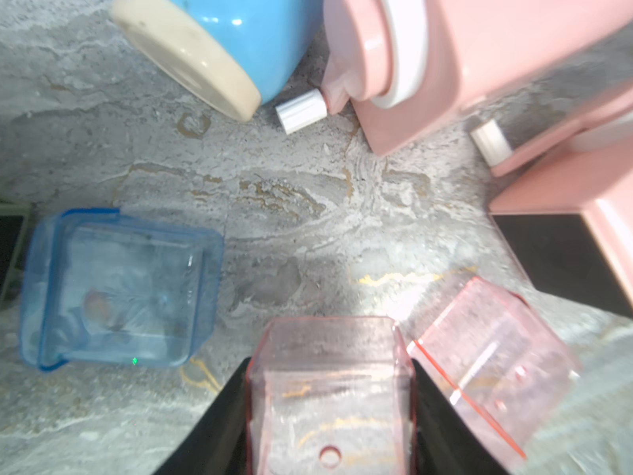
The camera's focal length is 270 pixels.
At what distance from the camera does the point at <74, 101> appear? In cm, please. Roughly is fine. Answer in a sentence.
Relative to the camera, the point at <74, 101> sits at a depth of 12 cm.
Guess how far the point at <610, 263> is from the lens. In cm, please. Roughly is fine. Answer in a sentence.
The distance from the camera to the point at <610, 263> is 9 cm.
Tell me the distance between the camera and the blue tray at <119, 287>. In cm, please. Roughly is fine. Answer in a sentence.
The camera sees the blue tray at <119, 287> at a depth of 10 cm.
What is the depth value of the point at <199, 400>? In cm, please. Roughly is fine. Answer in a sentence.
The camera is separated from the point at <199, 400> by 13 cm.
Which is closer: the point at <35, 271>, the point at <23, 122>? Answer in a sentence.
Looking at the point at <35, 271> and the point at <23, 122>, the camera sits closer to the point at <35, 271>.
